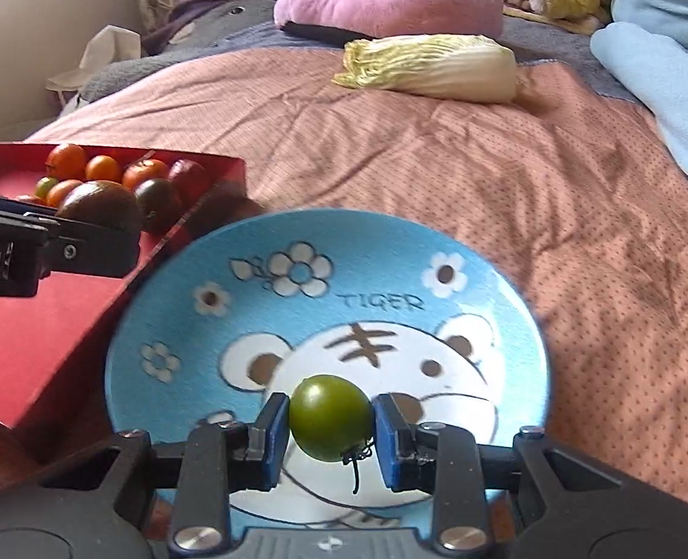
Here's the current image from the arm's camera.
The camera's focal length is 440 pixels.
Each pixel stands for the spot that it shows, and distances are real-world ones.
What's the straight distance from the spot at pixel <674, 274> over to the spot at pixel <341, 477>? Tell me briefly.
Best guess: 27.8 centimetres.
What's the straight distance from the spot at pixel <242, 378> over to the spot at pixel <108, 115>? Tell me briefly.
Best guess: 40.7 centimetres.
What's the straight distance from the spot at pixel <27, 192> over to the spot at pixel <590, 3>? Tell me briefly.
Best guess: 126.1 centimetres.
I wonder if the spot at pixel <108, 115> is further away from the camera than the spot at pixel <27, 192>. True or false?
True.
Say whether the spot at pixel <242, 378> is located less than 10 centimetres from the camera that shot this. True or false?
False.
Which is at less depth: the spot at pixel <341, 477> or the spot at pixel <674, 274>? Answer in a sentence.
The spot at pixel <341, 477> is the nearer one.
Depth to the spot at pixel <590, 3>, please. Answer in a sentence.
Its depth is about 87.7 centimetres.
Depth to the spot at pixel <289, 390>, please. Tell me briefly.
Roughly 20.7 centimetres.
